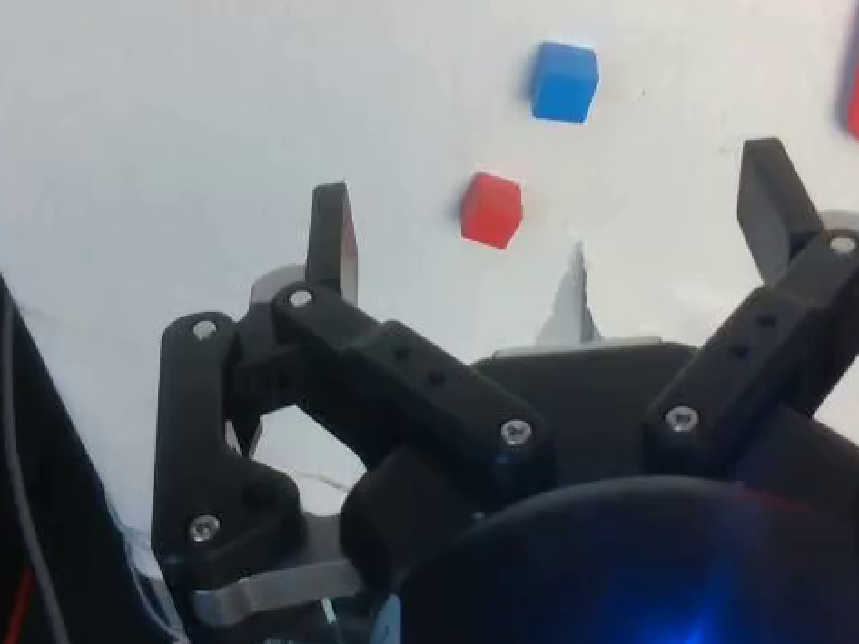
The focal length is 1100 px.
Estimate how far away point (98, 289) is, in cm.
74.0
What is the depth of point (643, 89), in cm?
61.4
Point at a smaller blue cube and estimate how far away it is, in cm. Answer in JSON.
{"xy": [565, 78], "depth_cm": 57.7}
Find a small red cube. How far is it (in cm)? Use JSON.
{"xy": [491, 209], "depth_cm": 63.8}
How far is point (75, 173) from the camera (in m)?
0.669
